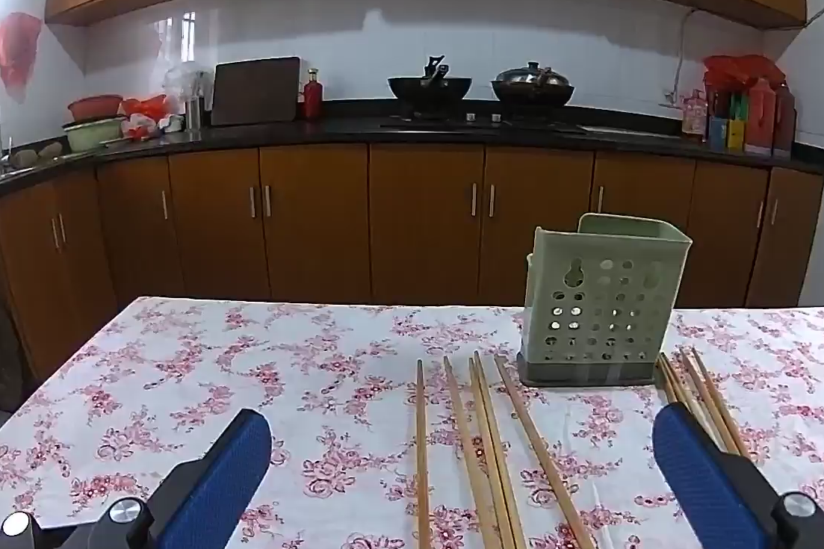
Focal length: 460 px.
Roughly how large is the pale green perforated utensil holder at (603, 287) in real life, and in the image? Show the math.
Physical span ~ 15.6 cm
Edge pixels: (595, 384), (613, 215)
Span in the image = sqrt((613 - 595)**2 + (384 - 215)**2) = 170 px
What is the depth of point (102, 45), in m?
1.66
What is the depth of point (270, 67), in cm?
177.5
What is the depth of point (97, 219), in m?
1.41
